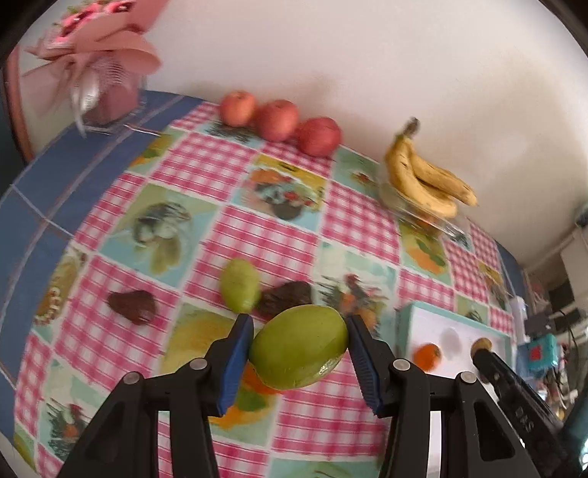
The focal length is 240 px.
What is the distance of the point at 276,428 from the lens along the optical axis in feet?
0.54

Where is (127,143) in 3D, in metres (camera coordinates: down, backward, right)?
(-0.167, -0.299, -0.278)

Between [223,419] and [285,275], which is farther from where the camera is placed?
[285,275]

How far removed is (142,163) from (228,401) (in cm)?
34.1

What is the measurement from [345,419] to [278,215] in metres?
0.25

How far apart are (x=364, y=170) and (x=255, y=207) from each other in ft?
0.80

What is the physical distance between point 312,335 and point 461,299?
35.5 cm

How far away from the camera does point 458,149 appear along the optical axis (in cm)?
38.0

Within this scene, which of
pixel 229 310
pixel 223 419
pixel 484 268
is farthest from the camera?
pixel 484 268

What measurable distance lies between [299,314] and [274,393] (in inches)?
5.45

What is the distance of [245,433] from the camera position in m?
0.15

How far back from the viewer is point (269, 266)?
0.840ft

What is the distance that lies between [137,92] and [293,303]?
47.7 cm

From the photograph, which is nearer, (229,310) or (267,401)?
(267,401)

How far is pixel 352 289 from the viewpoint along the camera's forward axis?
0.886 ft

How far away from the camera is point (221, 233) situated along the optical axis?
10.25 inches

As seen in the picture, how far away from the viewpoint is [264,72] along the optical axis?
0.37 metres

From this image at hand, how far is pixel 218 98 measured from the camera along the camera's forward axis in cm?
42.3

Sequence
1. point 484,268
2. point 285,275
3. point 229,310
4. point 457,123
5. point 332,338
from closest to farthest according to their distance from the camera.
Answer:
point 332,338
point 229,310
point 285,275
point 457,123
point 484,268

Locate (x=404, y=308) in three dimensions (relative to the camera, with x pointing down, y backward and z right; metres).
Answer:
(0.084, -0.258, 0.136)

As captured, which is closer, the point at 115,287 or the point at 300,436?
the point at 300,436

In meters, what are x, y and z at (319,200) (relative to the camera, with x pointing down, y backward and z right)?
(-0.055, -0.330, 0.037)

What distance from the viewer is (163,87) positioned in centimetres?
40.5
